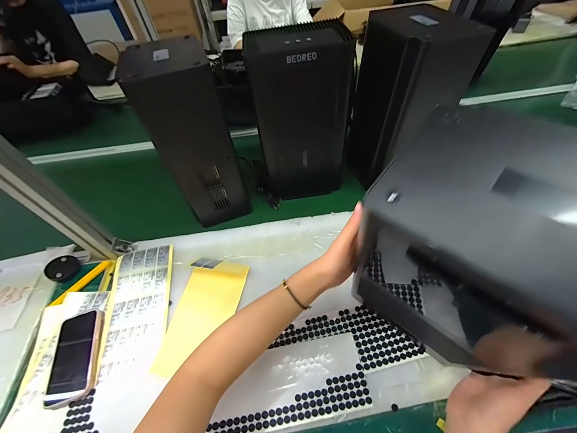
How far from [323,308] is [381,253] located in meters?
0.156

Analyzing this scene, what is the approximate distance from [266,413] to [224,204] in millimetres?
415

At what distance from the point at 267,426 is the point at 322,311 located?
195 millimetres

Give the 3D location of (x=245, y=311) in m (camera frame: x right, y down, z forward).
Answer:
(-0.060, 0.132, 0.342)

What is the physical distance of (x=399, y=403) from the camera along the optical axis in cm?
38.5

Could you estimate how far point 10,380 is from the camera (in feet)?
1.425

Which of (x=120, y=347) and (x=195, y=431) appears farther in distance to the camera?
(x=120, y=347)

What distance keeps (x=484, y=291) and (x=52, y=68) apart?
1912 millimetres

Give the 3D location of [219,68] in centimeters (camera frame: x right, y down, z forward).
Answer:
(-25.6, -54.4, 90.5)

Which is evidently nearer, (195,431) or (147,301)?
(195,431)

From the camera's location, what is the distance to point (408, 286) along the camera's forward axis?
45.8 cm

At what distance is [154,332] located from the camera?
0.466m

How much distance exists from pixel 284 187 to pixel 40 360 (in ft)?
1.924

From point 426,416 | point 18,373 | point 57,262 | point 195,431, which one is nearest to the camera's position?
point 195,431

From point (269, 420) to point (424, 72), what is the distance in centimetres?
61.1

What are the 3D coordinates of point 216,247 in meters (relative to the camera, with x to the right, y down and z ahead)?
(-0.166, 0.070, 0.564)

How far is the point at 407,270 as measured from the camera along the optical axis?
46.3 cm

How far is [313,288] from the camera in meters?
0.338

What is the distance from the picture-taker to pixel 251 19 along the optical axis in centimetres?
131.0

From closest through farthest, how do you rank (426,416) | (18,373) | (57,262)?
(426,416)
(18,373)
(57,262)

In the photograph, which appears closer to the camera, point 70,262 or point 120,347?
point 120,347

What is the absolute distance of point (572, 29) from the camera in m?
1.149

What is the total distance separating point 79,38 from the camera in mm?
1253
